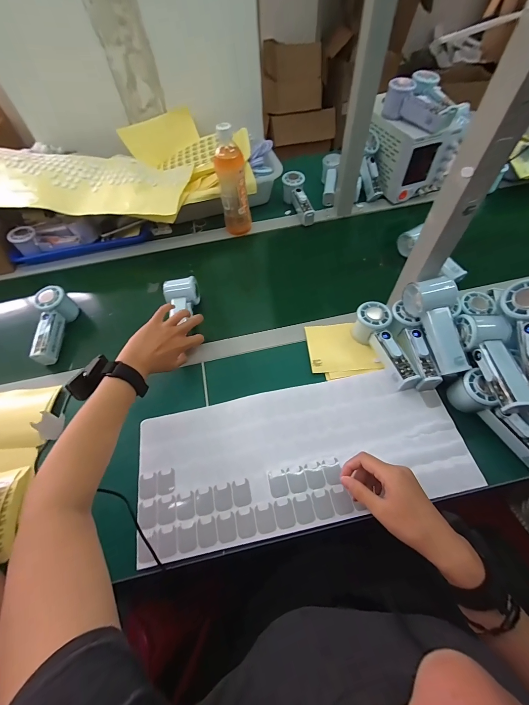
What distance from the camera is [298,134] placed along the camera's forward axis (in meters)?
1.936

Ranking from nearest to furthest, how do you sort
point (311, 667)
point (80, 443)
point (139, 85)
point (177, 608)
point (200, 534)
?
point (311, 667)
point (80, 443)
point (200, 534)
point (177, 608)
point (139, 85)

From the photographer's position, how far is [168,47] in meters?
0.656

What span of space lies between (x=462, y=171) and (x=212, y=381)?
45.7 cm

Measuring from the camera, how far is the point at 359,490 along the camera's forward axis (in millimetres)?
344

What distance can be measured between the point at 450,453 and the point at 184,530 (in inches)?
15.28

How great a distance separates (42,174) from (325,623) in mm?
968

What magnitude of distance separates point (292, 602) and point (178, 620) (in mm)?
237

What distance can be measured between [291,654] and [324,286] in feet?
2.730

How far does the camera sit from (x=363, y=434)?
43.3 cm

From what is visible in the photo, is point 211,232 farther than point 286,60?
No

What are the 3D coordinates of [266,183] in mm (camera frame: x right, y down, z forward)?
(6, -430, 720)

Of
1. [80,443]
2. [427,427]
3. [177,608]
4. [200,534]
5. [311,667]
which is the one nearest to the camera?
[311,667]

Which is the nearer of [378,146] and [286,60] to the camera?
[378,146]

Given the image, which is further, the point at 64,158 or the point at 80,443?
the point at 64,158

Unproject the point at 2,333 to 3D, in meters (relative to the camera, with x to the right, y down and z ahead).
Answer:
(-0.656, -0.046, 0.710)

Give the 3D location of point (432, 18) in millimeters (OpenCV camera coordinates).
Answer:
(1007, -2006, 1701)

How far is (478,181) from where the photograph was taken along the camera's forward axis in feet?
1.086

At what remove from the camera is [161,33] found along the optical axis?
637mm

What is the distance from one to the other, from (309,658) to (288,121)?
96.88 inches

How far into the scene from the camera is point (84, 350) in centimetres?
61.3

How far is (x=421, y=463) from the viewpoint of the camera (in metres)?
0.412

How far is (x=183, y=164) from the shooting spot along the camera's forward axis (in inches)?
28.80
